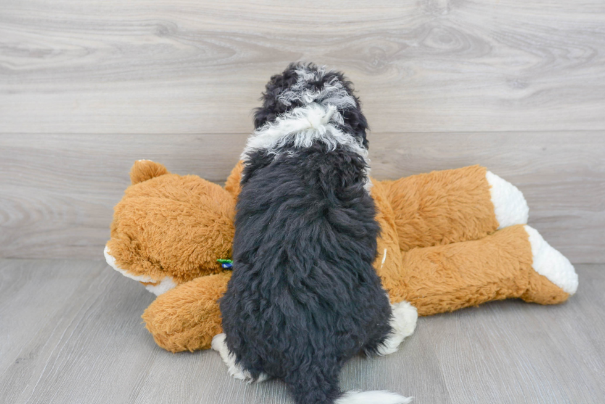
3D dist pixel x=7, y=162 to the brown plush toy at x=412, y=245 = 64.1 cm
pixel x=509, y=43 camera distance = 89.4 cm
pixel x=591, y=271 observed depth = 98.3 cm
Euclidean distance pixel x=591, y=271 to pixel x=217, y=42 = 66.8 cm
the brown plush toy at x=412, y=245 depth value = 91.0 cm
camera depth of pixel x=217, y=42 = 90.8 cm
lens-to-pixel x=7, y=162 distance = 99.4 cm
